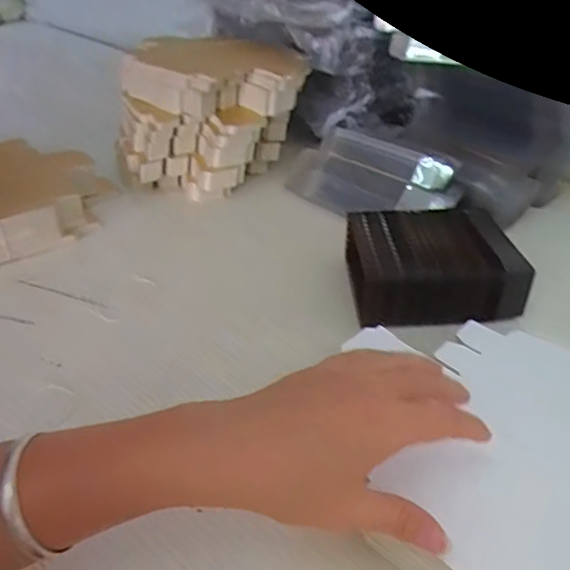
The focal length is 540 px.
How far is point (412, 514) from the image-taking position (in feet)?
0.824

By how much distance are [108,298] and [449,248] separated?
304mm

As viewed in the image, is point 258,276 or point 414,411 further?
point 258,276

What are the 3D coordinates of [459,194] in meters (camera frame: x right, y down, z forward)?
(0.184, -0.096, 0.574)

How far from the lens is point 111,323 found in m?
0.473

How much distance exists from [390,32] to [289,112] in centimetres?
15.7

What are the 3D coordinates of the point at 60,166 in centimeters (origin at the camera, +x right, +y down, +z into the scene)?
(-26.0, -13.6, 62.9)

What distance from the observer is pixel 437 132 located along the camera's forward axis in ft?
2.213

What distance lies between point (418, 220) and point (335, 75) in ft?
1.026

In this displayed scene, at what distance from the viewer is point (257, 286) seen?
20.34 inches

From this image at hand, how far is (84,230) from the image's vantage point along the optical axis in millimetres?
597

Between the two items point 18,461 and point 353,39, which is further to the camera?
point 353,39

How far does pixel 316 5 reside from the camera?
0.650 metres

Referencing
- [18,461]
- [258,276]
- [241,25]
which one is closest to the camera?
[18,461]

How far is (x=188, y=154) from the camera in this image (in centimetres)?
65.3

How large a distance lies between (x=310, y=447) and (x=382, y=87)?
0.591 metres

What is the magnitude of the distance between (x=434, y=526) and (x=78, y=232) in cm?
47.7

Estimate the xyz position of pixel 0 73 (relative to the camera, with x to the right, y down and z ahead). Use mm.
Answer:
(-433, -321, 828)

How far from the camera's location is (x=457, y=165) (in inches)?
23.44

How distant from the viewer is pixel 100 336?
18.32 inches

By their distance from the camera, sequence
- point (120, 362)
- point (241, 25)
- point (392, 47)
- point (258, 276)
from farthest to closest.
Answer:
point (241, 25) → point (392, 47) → point (258, 276) → point (120, 362)

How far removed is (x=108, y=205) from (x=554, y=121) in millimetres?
494

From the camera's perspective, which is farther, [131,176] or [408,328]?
[131,176]
